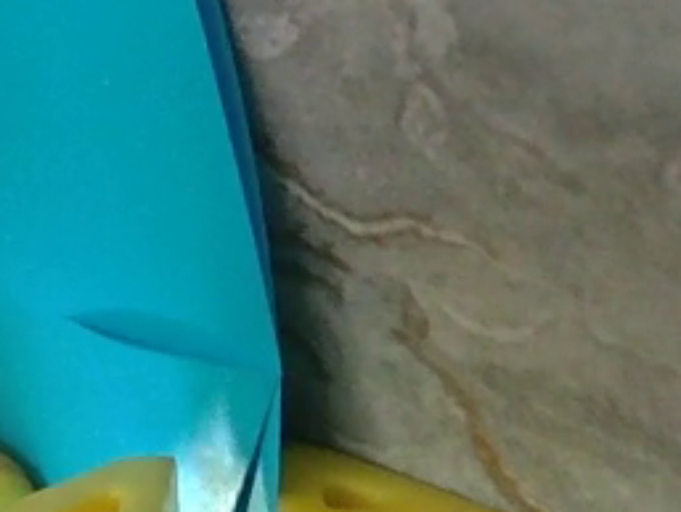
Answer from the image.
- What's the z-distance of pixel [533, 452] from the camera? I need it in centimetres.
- I'd estimate 7.6 cm.
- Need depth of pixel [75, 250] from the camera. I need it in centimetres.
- The depth is 10.6 cm.
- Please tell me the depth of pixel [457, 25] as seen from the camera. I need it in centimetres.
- Roughly 6.4 cm.
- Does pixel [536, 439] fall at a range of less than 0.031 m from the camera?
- no
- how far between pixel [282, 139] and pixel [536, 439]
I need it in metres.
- approx 0.028 m
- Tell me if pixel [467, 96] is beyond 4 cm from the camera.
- yes
